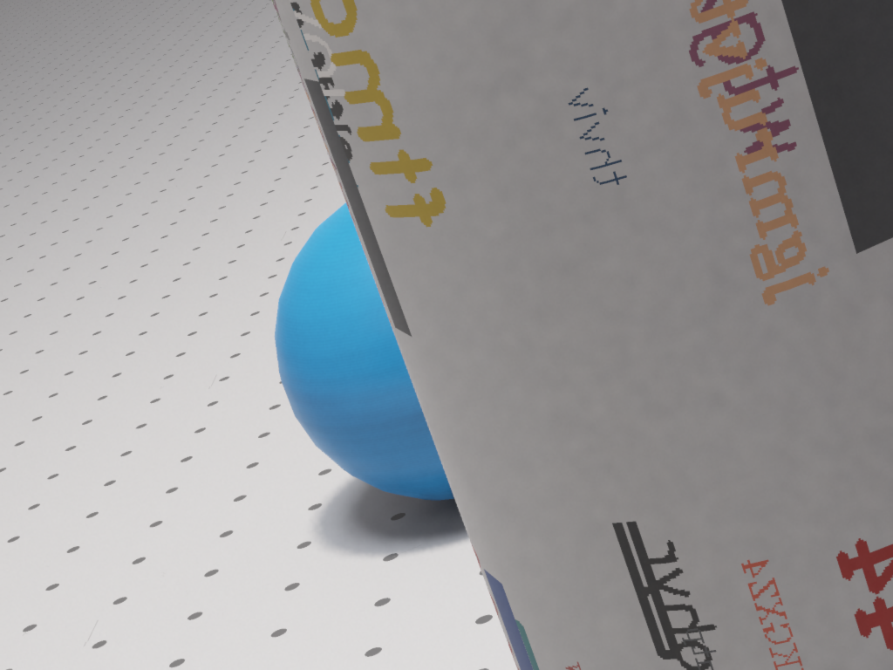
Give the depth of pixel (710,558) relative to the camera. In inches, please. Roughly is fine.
8
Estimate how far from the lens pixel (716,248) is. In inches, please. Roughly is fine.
8
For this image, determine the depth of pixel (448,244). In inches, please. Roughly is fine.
8
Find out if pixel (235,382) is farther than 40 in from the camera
no
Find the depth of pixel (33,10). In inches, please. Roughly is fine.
94
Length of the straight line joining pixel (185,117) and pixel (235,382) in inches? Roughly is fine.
22
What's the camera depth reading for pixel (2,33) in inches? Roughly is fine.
87
